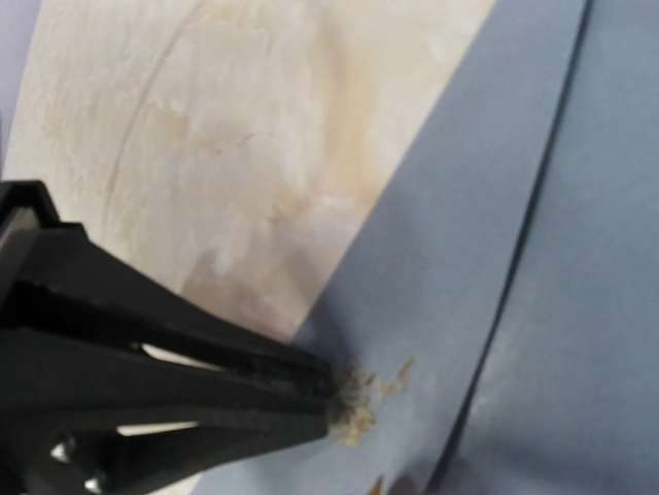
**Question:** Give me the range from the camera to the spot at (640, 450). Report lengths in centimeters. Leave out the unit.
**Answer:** 8

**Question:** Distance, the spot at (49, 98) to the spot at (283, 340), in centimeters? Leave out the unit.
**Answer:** 38

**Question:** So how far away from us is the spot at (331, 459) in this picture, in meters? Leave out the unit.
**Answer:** 0.13

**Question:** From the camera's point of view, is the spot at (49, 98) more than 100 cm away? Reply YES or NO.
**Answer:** NO

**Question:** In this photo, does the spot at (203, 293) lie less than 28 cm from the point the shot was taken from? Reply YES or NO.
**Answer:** YES

